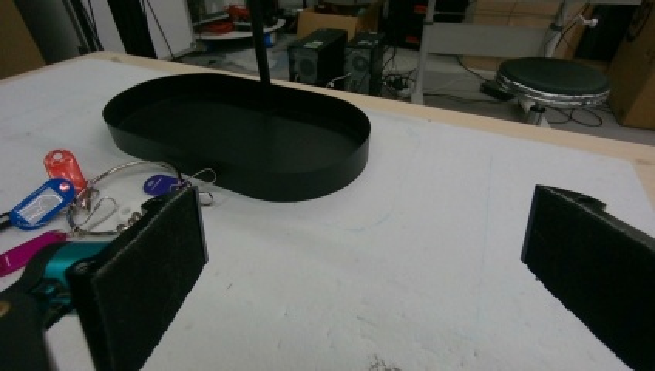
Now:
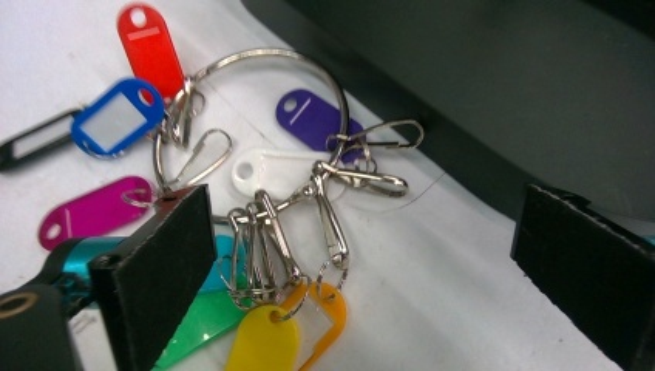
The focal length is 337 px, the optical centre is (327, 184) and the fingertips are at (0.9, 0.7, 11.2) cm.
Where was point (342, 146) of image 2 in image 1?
[177, 188]
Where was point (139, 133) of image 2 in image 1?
[56, 210]
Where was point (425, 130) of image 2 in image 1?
[217, 172]
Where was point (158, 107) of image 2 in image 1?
[71, 192]
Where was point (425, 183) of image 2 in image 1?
[223, 197]
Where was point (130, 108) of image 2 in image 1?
[53, 195]
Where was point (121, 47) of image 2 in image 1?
[45, 172]
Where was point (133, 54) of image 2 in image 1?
[54, 173]
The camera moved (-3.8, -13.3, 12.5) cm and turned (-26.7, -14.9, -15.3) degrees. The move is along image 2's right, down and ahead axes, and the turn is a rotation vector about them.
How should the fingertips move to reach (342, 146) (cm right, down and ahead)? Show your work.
Match in image 1: (177, 188)
Lens distortion: small
Without the rotation = (177, 188) rotated by (26.7, 14.9, 15.3) degrees = (287, -5)
Shift in y = -5 - 146 = -151 px
Pixels from centre = -5 - 184 = -189 px
Depth = (focal length · move down - pixels from centre · move ahead) / shift = (337 · (-13.3) - (-189) · 12.5) / (-151) = (-4482.1 - (-2362.5)) / (-151) = -2119.6 / (-151) = 14.0 cm
Right of the camera = (x - centre x) · depth / focal length = (342 - 327) · 14.0 / 337 = 0.6 cm
Down from the camera = (y - centre y) · depth / focal length = (146 - 184) · 14.0 / 337 = -1.6 cm
Offset = (right, down, depth) - fingertips = (0.6, -1.6, 14.0) - (0.9, 0.7, 11.2) = (-0.3, -2.3, 2.8) cm
Between the fingers? no
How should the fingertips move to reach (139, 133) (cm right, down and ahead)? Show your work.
Match in image 1: (56, 210)
Lens distortion: small
Without the rotation = (56, 210) rotated by (26.7, 14.9, 15.3) degrees = (179, -5)
Shift in y = -5 - 133 = -138 px
Pixels from centre = -5 - 184 = -189 px
Depth = (focal length · move down - pixels from centre · move ahead) / shift = (337 · (-13.3) - (-189) · 12.5) / (-138) = (-4482.1 - (-2362.5)) / (-138) = -2119.6 / (-138) = 15.4 cm
Right of the camera = (x - centre x) · depth / focal length = (139 - 327) · 15.4 / 337 = -8.6 cm
Down from the camera = (y - centre y) · depth / focal length = (133 - 184) · 15.4 / 337 = -2.3 cm
Offset = (right, down, depth) - fingertips = (-8.6, -2.3, 15.4) - (0.9, 0.7, 11.2) = (-9.5, -3.0, 4.2) cm
Between the fingers? no
